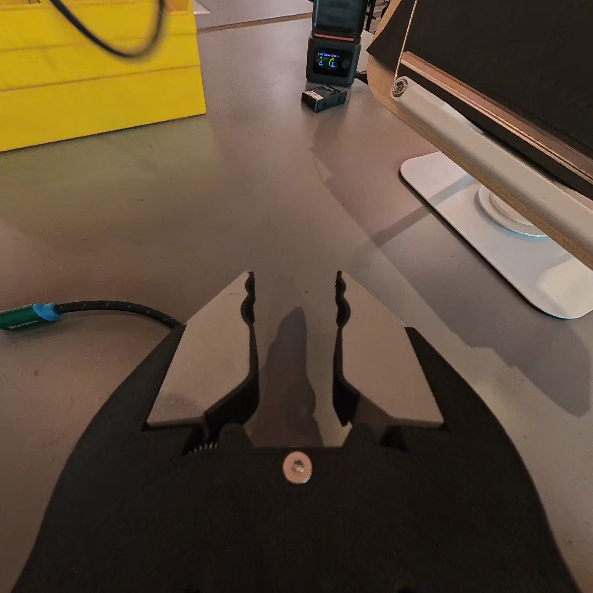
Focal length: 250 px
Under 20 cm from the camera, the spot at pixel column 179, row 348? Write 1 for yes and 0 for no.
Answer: 1
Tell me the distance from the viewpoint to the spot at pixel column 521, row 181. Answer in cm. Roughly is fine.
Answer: 14 cm
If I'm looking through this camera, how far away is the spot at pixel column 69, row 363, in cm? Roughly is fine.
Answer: 17 cm
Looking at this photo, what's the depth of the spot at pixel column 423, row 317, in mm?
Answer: 199 mm
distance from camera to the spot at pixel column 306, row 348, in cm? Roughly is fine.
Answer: 18 cm
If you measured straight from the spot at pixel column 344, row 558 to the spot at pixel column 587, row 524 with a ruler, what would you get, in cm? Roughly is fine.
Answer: 20 cm
